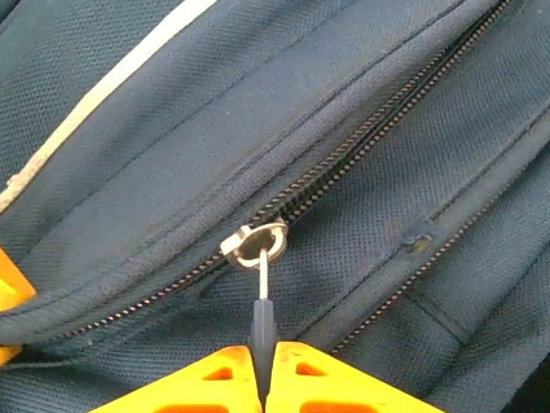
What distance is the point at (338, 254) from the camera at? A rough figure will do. 12 cm, roughly.
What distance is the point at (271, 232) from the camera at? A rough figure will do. 11 cm, roughly.
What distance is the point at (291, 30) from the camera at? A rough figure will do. 12 cm, roughly.
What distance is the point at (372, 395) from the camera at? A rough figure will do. 7 cm, roughly.
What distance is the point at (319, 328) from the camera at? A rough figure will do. 12 cm, roughly.
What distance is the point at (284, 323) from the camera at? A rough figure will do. 12 cm, roughly.
